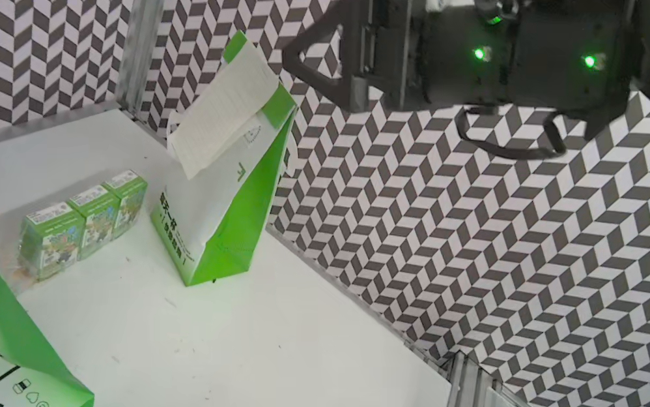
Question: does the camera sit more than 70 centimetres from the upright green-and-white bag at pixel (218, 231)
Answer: no

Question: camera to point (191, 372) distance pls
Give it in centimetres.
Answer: approximately 46.8 centimetres

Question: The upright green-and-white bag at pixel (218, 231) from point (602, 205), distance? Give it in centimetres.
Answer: approximately 48.0 centimetres

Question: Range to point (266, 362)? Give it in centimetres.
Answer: approximately 52.8 centimetres

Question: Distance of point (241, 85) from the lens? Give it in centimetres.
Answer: approximately 44.9 centimetres

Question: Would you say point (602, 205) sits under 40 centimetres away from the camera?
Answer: no

